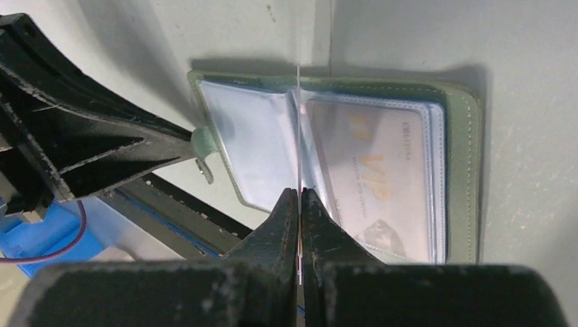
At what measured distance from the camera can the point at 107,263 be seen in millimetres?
36

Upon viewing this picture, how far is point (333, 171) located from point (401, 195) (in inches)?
1.38

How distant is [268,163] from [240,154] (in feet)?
0.076

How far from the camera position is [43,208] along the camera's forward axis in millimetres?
214

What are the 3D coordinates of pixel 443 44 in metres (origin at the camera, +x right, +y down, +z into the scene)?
(0.053, -0.041, 0.122)

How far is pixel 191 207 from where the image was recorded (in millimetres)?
344

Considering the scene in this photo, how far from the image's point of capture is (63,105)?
192 mm

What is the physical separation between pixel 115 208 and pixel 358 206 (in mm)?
402

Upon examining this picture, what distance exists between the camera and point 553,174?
127 millimetres

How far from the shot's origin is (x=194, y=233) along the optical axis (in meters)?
0.381

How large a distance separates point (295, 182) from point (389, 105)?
3.28 inches

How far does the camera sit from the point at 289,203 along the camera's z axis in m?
0.123

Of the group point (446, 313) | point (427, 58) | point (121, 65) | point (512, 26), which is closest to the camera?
point (446, 313)

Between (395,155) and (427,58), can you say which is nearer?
(427,58)

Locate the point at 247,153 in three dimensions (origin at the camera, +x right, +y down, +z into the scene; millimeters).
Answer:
(-25, -6, 223)

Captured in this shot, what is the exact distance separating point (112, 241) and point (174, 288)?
26.34 inches

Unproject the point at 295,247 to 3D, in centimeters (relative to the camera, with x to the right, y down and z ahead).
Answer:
(0.2, 2.0, 9.1)

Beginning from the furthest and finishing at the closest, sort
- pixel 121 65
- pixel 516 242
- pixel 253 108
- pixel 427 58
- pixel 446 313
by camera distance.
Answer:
pixel 121 65
pixel 253 108
pixel 516 242
pixel 427 58
pixel 446 313

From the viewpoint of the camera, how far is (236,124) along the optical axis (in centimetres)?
21.4

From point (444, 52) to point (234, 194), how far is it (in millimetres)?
191

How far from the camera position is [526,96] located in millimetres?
117

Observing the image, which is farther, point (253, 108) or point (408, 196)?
point (253, 108)

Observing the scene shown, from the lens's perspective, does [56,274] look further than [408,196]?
No
